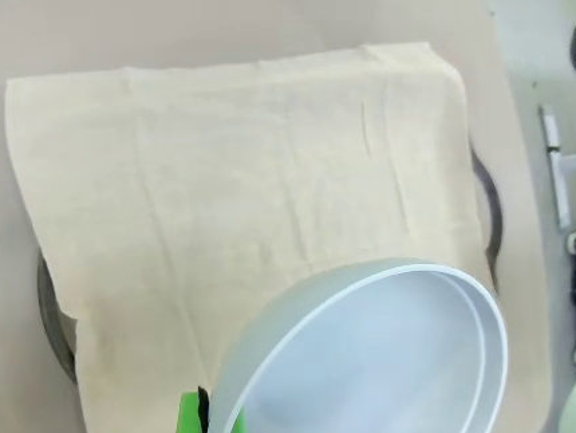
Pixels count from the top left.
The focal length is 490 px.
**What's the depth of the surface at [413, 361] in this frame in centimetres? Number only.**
16.3

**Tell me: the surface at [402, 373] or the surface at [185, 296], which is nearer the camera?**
surface at [402, 373]

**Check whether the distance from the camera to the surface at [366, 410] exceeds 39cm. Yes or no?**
No.

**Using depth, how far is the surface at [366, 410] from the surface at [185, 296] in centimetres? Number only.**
22.5

